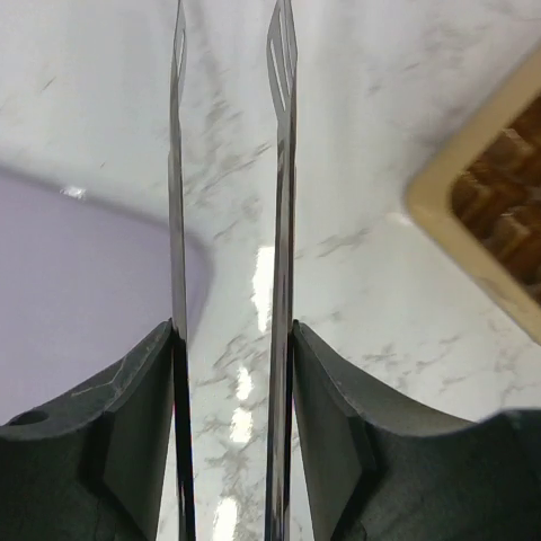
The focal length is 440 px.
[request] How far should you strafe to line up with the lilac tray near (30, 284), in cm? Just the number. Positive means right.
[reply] -14.3
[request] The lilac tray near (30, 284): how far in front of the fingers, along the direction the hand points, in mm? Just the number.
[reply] 114
